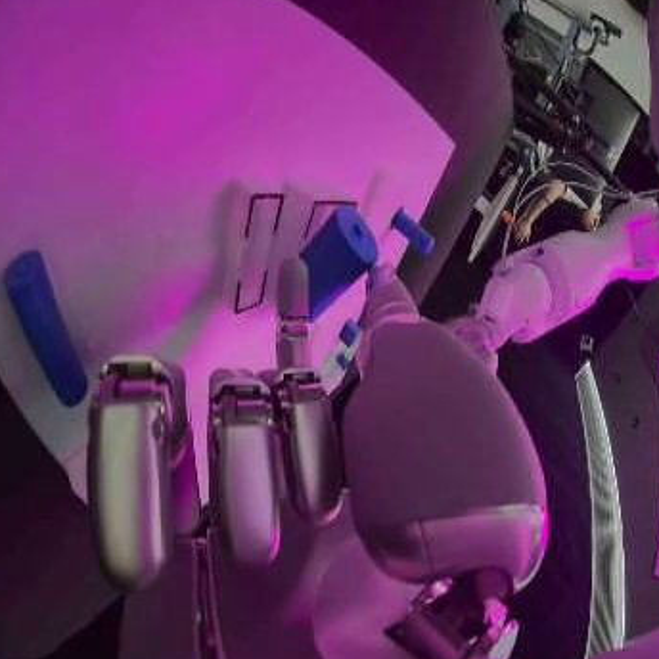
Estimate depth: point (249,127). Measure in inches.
3.7 inches
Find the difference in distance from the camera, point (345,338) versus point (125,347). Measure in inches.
8.2 inches
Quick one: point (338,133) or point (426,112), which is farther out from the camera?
point (426,112)
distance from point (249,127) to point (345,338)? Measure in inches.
9.2 inches
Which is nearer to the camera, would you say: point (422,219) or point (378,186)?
point (378,186)
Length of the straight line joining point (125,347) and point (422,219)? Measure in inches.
13.5 inches
